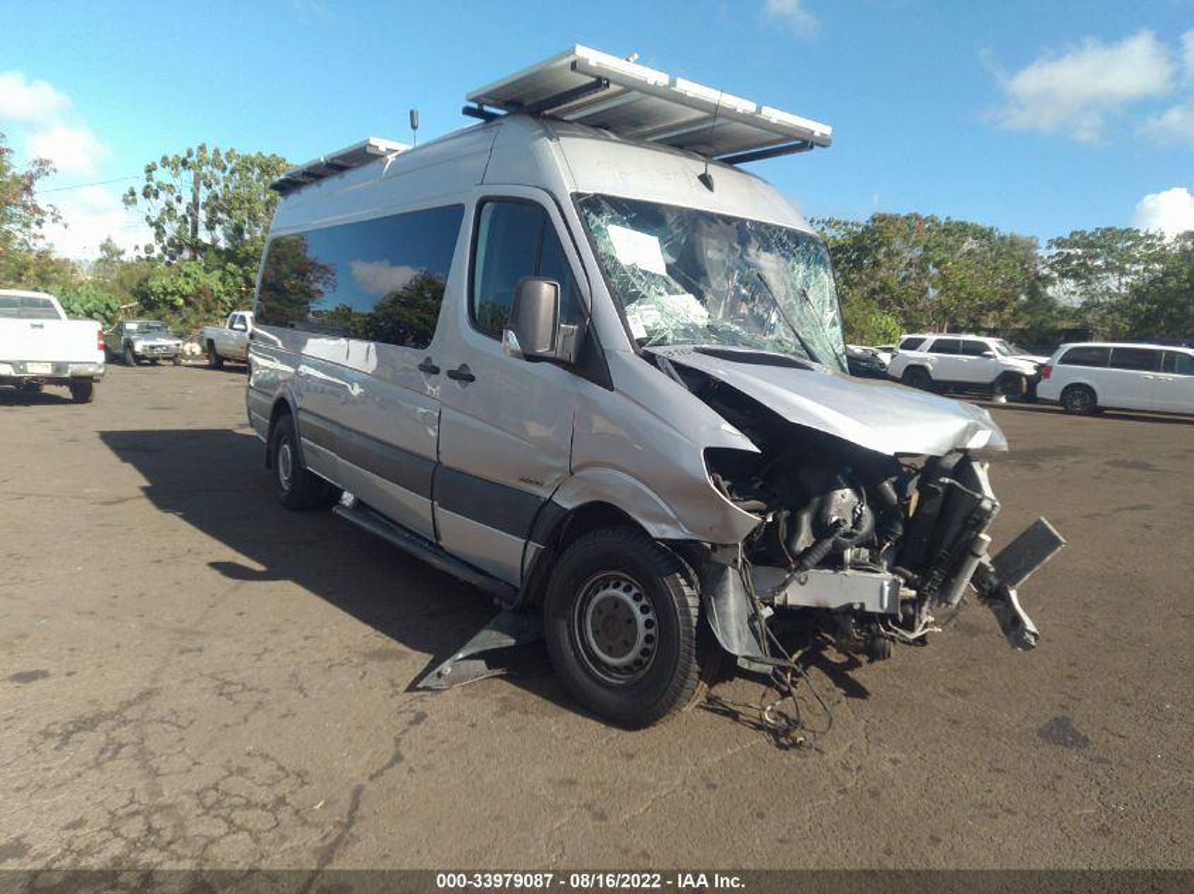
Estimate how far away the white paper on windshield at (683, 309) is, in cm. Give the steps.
Endpoints: (658, 308), (708, 311)
Physical size ~ 24.4 cm
Apparent size = sqrt((708 - 658)**2 + (311 - 308)**2) = 50 px
Focal length ~ 840 px
Depth = focal length * physical size / apparent size = 840 * 24.4 / 50 = 409.9 cm
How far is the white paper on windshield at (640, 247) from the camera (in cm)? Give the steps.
Endpoints: (607, 226), (666, 274)
Physical size ~ 37.4 cm
Apparent size = sqrt((666 - 607)**2 + (274 - 226)**2) = 76 px
Depth = focal length * physical size / apparent size = 840 * 37.4 / 76 = 413.4 cm
